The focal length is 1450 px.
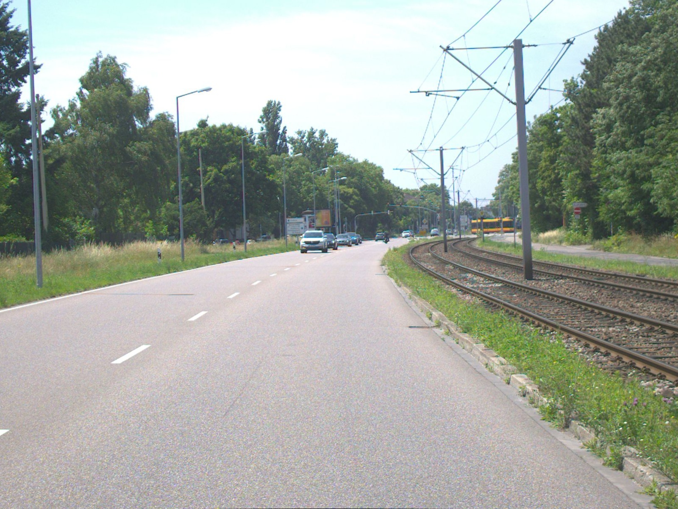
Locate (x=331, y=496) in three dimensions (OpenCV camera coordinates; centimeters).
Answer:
(-4, 145, 878)

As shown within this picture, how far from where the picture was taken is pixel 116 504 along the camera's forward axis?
835 cm

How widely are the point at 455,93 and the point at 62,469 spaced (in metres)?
36.3

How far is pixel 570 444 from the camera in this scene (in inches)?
437

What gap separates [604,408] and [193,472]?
3572 millimetres

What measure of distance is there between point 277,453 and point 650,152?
70478 mm

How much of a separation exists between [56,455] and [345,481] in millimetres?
2253

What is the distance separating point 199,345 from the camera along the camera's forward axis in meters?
20.9

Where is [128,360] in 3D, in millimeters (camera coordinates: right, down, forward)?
(-2650, 1325, 18215)

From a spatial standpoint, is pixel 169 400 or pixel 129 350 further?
pixel 129 350

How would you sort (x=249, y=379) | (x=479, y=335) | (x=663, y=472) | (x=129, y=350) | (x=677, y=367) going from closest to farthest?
(x=663, y=472)
(x=249, y=379)
(x=677, y=367)
(x=129, y=350)
(x=479, y=335)

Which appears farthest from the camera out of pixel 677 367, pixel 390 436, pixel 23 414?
pixel 677 367

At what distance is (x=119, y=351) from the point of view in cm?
1990

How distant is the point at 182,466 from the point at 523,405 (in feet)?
15.9

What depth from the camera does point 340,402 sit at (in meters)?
13.7

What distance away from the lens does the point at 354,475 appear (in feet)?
31.1

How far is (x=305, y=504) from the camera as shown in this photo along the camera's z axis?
27.6 feet

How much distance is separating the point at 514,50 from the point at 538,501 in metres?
37.6

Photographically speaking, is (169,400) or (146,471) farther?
(169,400)

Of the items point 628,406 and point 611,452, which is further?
point 628,406

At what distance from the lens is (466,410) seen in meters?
13.3

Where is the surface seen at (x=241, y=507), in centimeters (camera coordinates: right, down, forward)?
(-56, 144, 833)

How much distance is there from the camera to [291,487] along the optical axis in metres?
8.94
